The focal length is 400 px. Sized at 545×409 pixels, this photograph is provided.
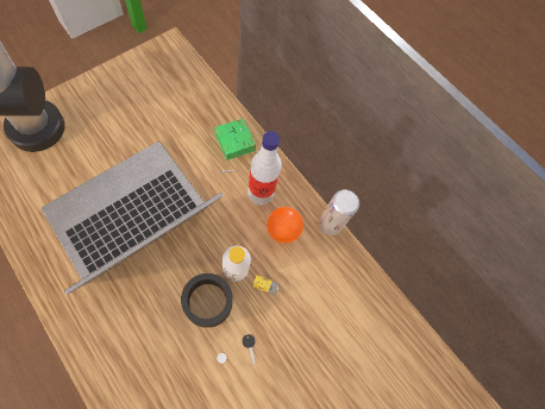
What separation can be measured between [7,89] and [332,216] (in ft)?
2.254

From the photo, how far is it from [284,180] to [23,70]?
58.9 centimetres

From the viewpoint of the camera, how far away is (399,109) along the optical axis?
2.963 feet

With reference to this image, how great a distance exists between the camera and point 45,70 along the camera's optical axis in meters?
1.939

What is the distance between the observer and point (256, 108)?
149.7 cm

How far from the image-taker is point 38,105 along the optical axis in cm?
81.0

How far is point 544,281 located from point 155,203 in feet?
2.691

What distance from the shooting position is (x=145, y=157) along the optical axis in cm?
90.1

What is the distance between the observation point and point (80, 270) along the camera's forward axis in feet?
2.575

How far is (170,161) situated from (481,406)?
0.811m

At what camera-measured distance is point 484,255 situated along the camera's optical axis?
3.075 feet

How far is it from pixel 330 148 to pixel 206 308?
65.3cm

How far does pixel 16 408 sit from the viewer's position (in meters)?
1.359

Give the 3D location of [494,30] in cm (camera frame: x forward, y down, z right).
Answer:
(234.3, -96.9, 122.8)

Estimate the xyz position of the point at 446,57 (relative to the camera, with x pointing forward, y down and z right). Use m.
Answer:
(2.230, -0.786, 0.927)

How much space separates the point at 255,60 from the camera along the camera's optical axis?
1.302 m

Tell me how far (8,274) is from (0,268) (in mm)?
46

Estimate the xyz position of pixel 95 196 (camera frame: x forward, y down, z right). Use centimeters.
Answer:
(85.1, -1.7, -39.4)
